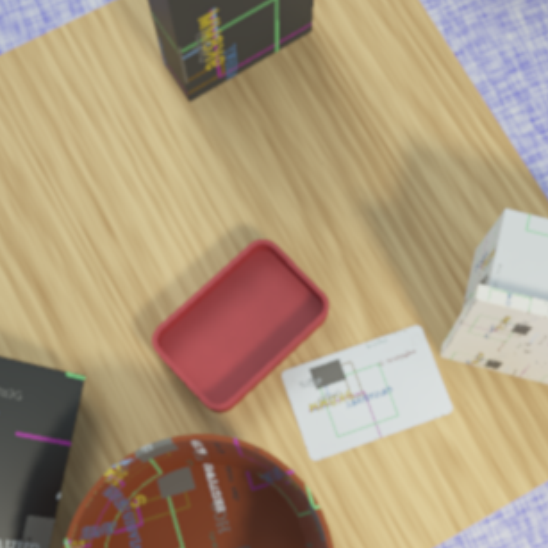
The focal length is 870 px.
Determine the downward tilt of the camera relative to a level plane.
74 degrees

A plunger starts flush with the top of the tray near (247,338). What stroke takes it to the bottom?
0.5 in

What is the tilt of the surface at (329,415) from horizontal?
0 degrees

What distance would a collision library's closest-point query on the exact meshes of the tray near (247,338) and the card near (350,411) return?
0.2 in

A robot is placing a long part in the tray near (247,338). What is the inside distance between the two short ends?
3.4 in

